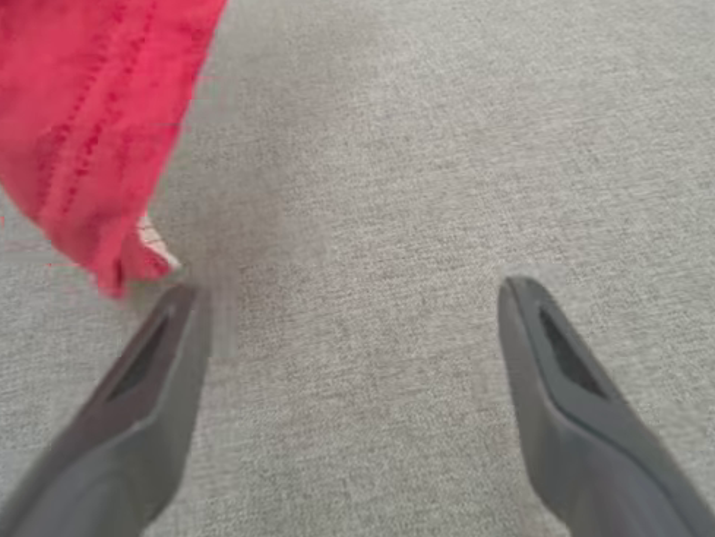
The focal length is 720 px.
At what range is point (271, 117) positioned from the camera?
273mm

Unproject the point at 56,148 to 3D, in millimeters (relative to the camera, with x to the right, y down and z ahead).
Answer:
(-55, -22, 133)

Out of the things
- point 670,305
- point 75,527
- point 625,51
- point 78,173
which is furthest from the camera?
point 625,51

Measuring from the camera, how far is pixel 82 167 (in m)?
0.135

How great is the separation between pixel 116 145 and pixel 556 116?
167 millimetres

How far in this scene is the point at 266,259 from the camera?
220 mm

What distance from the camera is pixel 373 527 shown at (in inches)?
6.32

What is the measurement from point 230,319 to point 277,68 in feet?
0.456

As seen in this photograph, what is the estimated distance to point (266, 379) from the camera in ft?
0.624

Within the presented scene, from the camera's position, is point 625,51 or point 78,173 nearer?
point 78,173

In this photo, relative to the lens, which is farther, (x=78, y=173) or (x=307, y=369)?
(x=307, y=369)

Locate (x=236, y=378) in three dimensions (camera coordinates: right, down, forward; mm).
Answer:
(-32, 29, 192)

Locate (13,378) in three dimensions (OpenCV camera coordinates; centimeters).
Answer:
(-9.6, 3.1, 20.1)

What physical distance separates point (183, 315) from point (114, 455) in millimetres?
27

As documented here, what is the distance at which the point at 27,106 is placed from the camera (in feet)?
0.432

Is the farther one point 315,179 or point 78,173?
point 315,179

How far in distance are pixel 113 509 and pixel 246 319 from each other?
0.128 meters

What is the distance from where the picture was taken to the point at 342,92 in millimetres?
279

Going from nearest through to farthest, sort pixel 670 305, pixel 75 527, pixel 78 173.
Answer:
pixel 75 527 < pixel 78 173 < pixel 670 305

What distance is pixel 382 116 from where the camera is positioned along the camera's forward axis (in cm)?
26.5

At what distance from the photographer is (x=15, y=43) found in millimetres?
130

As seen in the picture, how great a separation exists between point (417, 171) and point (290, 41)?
0.117m

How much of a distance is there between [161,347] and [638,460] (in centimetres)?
6.2
